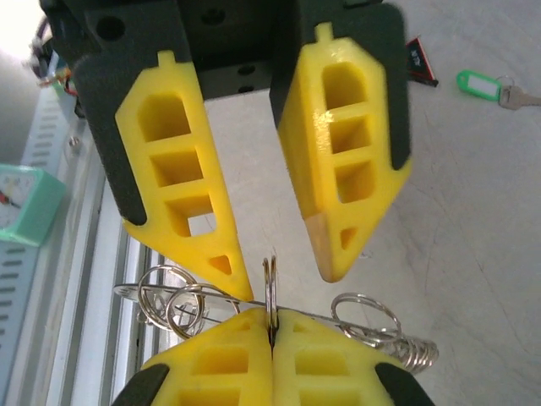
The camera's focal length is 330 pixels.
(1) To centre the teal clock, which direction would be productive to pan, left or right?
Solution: Left.
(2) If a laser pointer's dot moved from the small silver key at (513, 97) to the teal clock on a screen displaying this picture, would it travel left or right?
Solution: Left.
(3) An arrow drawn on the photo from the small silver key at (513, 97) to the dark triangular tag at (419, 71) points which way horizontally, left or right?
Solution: Left.
